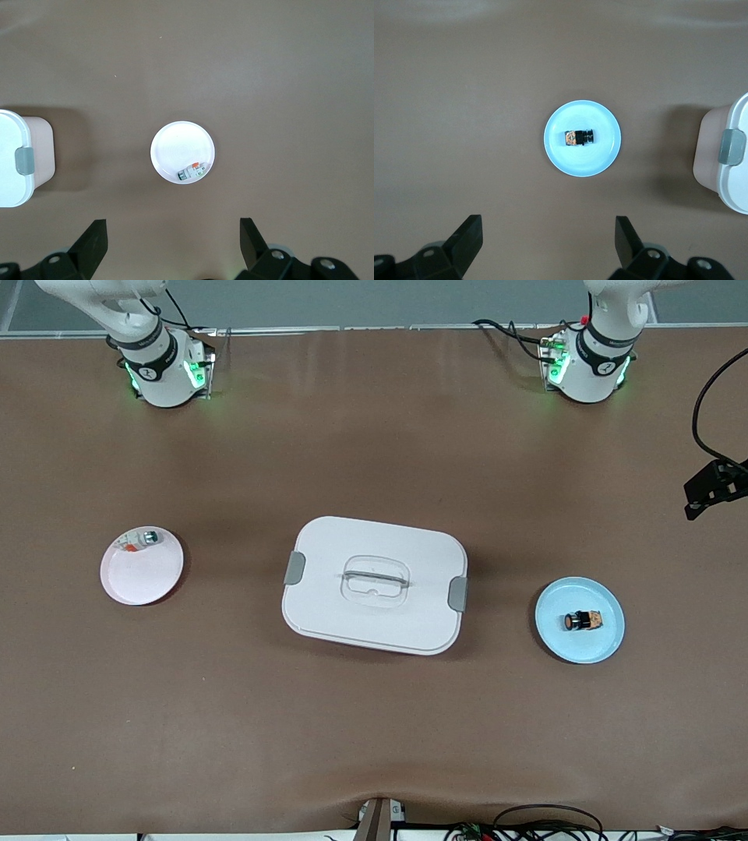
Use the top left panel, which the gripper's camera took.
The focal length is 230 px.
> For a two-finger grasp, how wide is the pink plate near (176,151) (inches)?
7.3
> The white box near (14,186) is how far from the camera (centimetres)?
53.3
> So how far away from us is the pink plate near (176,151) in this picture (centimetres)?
66.6
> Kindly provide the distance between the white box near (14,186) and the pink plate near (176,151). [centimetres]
40.8
